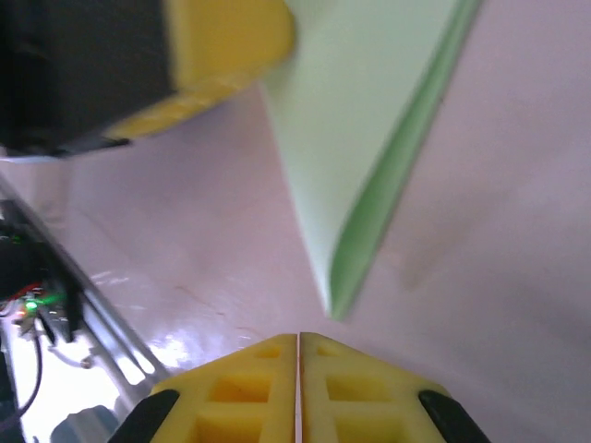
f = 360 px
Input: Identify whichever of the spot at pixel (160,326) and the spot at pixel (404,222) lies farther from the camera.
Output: the spot at pixel (160,326)
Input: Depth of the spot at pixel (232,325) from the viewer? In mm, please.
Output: about 164 mm
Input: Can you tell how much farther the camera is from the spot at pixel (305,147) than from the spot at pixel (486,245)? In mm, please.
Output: about 31 mm
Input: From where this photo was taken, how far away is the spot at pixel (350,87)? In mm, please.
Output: about 102 mm
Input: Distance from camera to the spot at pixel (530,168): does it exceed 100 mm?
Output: no
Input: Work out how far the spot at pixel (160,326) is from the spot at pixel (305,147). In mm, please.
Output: about 155 mm
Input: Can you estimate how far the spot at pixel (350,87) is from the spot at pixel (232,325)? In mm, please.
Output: about 114 mm
